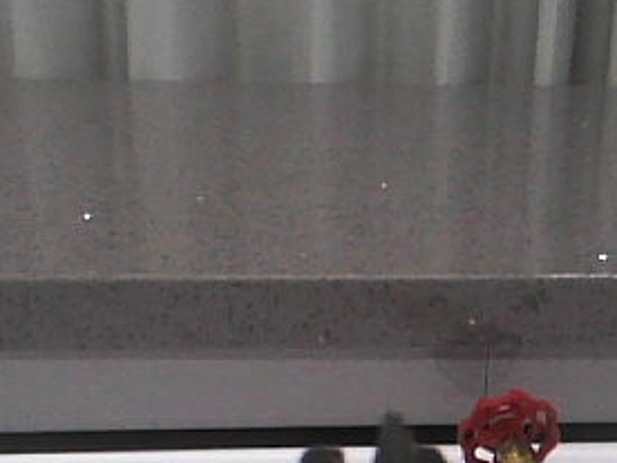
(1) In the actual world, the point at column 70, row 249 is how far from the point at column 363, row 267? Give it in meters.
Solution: about 0.160 m
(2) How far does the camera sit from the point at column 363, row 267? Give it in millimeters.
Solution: about 575 mm
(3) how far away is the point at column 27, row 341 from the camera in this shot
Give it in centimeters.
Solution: about 57.3 cm
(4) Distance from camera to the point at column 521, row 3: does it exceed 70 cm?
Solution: yes
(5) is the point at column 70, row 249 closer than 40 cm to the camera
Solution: no
